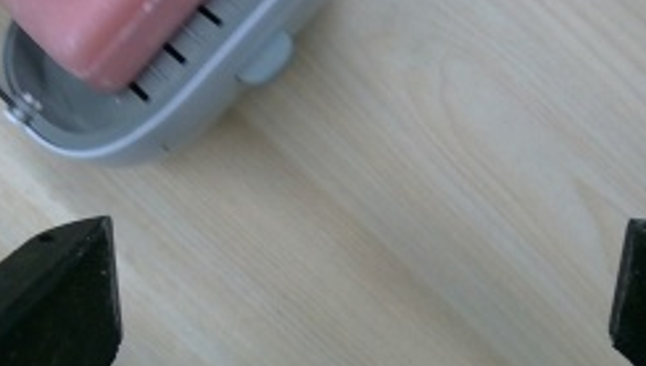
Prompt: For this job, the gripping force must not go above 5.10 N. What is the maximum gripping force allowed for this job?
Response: 5.10 N

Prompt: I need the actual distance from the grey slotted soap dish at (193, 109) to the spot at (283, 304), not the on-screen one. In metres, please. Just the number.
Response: 0.092

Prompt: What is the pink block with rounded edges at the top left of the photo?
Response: It is a bar of soap.

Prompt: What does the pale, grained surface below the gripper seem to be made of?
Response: Wood or wood-look laminate

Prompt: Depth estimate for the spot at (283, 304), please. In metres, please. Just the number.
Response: 0.223

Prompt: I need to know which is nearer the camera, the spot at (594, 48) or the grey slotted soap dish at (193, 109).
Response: grey slotted soap dish at (193, 109)

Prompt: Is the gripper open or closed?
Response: The gripper is open.

